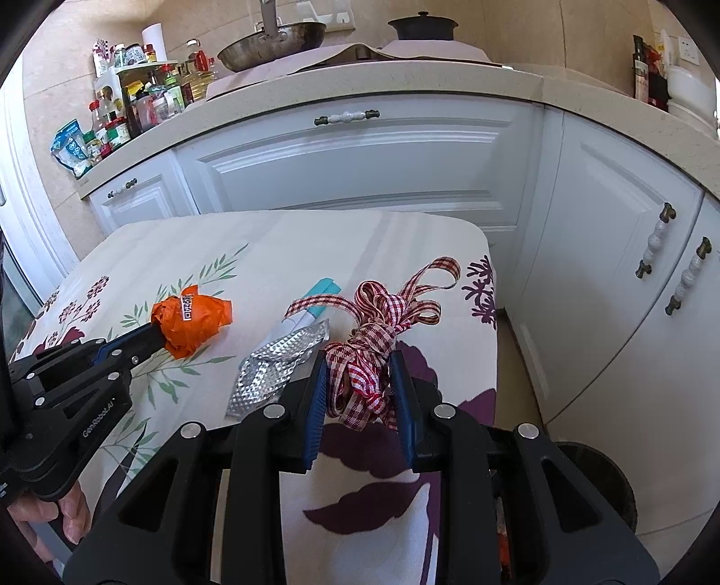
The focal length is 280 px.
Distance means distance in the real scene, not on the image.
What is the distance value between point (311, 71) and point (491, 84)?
12.88 inches

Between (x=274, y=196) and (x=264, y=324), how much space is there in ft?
1.442

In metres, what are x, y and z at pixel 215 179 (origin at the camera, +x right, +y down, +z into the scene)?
(-0.322, -0.245, 0.521)

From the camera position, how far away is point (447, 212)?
587mm

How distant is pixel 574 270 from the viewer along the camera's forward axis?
429 millimetres

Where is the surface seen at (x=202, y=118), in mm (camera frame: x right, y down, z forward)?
(-313, -339, 405)

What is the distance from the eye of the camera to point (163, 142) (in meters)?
0.424

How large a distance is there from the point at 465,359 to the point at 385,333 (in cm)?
6.4

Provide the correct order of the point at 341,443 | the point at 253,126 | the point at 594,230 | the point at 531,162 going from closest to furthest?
the point at 341,443 < the point at 594,230 < the point at 253,126 < the point at 531,162

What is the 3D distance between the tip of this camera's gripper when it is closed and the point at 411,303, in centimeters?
4.0

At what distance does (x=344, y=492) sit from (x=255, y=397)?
0.236 feet

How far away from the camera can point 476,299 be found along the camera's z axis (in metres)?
0.187

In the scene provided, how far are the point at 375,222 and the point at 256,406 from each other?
0.686 feet

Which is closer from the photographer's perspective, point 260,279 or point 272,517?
point 272,517

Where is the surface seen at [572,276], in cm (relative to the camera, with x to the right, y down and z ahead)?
(42.5, -2.8, 44.1)

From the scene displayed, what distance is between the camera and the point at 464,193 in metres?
0.552

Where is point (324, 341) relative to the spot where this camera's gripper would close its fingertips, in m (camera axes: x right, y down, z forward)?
(-0.023, -0.007, 0.031)

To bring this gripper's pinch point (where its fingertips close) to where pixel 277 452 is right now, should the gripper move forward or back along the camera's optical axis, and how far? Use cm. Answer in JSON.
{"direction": "back", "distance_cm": 6.6}

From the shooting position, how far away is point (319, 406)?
9.0cm

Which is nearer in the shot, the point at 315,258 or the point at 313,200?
the point at 315,258

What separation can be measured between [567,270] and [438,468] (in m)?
0.569

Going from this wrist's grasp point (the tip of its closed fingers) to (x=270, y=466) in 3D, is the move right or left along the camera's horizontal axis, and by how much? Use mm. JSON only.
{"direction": "left", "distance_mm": 23}

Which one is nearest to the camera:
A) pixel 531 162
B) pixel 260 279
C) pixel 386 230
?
pixel 260 279

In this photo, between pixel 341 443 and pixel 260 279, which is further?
pixel 260 279

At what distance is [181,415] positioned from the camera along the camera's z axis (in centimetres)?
14.1

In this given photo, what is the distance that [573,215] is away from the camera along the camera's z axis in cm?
40.4

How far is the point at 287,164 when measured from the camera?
50.4 centimetres
